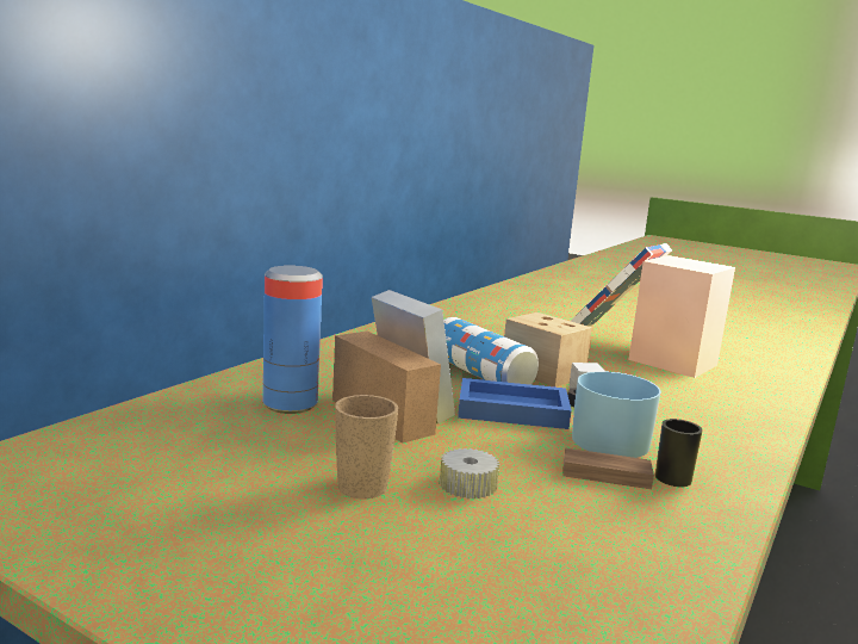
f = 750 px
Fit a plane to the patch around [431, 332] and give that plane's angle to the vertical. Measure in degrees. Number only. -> 1
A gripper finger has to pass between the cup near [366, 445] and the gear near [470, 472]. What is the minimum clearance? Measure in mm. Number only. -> 40
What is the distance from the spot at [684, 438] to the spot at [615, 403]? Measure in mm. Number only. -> 68
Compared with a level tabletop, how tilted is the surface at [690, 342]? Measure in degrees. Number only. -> 90
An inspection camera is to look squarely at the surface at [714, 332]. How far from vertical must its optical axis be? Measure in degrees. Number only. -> 90
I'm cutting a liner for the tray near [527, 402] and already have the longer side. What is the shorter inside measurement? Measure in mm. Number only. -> 47
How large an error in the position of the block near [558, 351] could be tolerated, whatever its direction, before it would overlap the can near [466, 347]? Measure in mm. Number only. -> 13
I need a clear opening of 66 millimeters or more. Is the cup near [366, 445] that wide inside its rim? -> No
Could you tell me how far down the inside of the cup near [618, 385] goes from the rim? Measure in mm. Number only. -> 54
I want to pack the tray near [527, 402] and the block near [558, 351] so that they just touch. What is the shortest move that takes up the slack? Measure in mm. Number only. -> 55
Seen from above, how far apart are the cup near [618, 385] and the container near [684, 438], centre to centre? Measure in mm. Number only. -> 79
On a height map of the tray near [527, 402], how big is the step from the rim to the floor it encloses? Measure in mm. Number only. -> 11
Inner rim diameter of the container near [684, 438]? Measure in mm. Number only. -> 27
